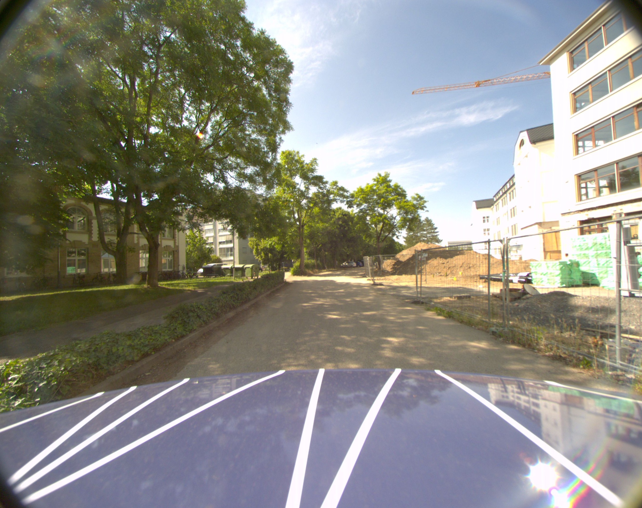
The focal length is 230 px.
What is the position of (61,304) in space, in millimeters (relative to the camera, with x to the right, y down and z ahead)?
(-10432, 1932, 9032)

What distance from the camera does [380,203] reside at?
24.5 meters

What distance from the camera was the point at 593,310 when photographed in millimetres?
5396

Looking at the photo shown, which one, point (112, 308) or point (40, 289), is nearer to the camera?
point (112, 308)

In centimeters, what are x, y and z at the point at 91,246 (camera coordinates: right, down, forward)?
(-1995, -82, 1952)

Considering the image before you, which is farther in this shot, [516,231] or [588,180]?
[516,231]

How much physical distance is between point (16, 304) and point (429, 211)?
29275 millimetres

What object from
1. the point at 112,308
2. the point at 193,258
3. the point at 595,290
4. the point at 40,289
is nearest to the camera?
the point at 112,308

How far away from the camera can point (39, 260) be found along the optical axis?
8.71m

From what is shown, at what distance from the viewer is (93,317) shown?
23.1 feet

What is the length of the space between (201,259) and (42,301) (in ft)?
111

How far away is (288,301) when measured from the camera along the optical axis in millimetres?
9903

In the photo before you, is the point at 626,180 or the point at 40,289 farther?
the point at 626,180

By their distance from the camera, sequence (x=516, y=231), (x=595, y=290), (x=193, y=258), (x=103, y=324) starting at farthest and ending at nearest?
1. (x=516, y=231)
2. (x=193, y=258)
3. (x=595, y=290)
4. (x=103, y=324)

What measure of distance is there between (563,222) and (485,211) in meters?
57.6

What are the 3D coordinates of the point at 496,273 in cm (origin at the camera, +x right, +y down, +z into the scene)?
(1268, 124, 1639)

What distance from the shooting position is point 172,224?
6.55 meters

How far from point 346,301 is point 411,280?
1019 centimetres

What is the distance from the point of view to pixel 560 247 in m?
3.45

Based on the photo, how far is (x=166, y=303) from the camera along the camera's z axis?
9.07 m

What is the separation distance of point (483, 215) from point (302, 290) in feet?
258

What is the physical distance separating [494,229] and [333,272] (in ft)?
207

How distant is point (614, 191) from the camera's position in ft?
58.5
